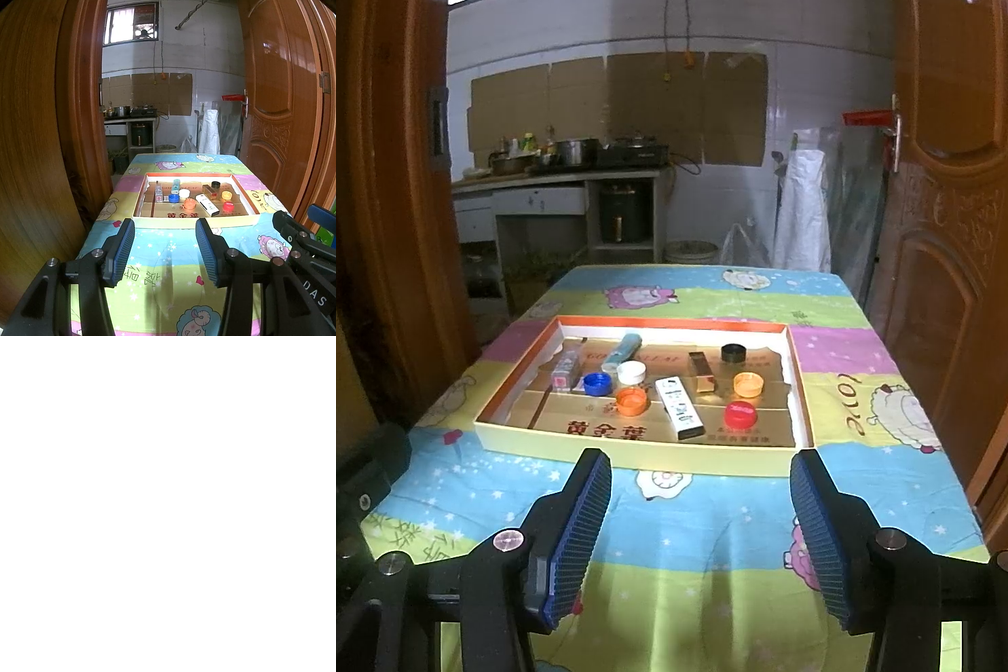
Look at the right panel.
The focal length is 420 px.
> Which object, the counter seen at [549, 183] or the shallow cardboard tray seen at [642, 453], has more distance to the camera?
the counter
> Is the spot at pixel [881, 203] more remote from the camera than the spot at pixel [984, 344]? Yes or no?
yes
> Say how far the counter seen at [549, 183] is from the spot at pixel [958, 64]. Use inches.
67 inches
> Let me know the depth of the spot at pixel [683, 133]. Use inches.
84 inches
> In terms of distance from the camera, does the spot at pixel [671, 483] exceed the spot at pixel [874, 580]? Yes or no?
yes
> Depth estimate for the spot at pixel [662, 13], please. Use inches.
72 inches
